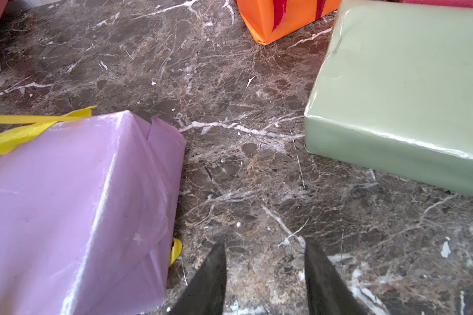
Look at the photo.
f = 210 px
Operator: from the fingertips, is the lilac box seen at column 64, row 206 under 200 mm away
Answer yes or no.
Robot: yes
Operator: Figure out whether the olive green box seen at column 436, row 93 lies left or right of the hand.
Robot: right
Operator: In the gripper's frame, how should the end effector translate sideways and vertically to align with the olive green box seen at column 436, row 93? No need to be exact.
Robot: right: 5 in, up: 2 in
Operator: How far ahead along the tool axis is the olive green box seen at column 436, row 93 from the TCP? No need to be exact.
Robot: roughly 3 in
